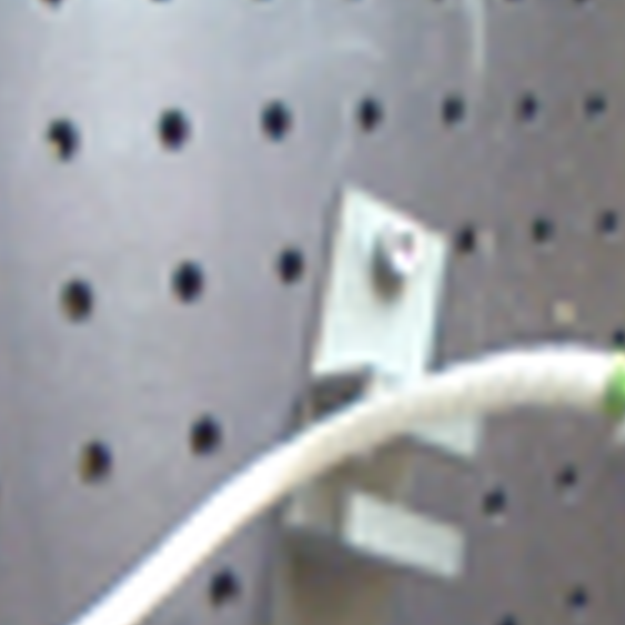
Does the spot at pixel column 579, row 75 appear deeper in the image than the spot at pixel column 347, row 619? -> Yes
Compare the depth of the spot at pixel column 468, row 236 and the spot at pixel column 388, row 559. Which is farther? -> The spot at pixel column 468, row 236
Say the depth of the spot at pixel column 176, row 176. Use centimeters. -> 22.6 centimeters
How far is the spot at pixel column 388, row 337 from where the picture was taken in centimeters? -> 24.6 centimeters
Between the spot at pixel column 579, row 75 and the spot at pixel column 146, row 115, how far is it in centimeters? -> 12.6 centimeters
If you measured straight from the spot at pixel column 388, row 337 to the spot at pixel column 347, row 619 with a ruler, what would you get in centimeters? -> 5.0 centimeters
